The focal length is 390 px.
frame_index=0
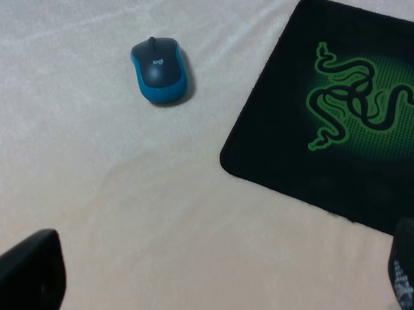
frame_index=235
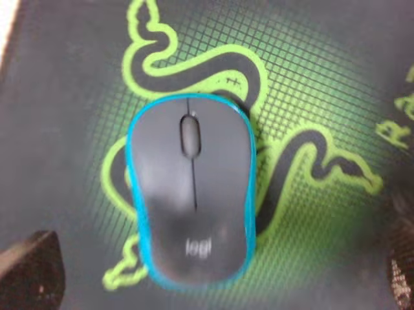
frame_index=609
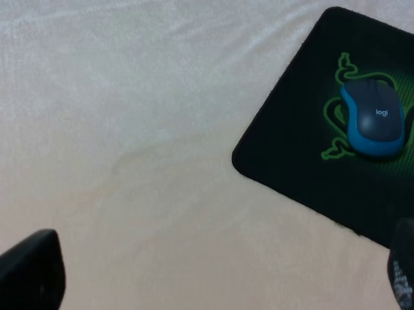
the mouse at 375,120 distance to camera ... 37 centimetres
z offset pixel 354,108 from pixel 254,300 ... 6 centimetres
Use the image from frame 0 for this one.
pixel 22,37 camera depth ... 49 centimetres
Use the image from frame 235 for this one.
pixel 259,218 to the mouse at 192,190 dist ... 5 centimetres
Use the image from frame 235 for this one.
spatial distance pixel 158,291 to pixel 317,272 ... 8 centimetres
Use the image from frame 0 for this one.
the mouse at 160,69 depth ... 41 centimetres
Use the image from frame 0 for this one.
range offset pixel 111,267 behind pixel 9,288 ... 25 centimetres
